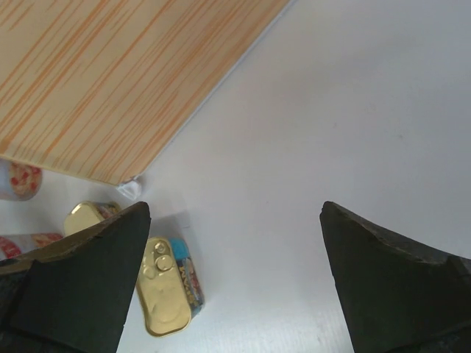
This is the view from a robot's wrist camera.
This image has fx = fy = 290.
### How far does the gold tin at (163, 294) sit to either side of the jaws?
left 7.8 cm

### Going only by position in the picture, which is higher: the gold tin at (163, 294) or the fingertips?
the fingertips

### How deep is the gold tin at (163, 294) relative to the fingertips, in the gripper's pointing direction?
roughly 1.3 cm

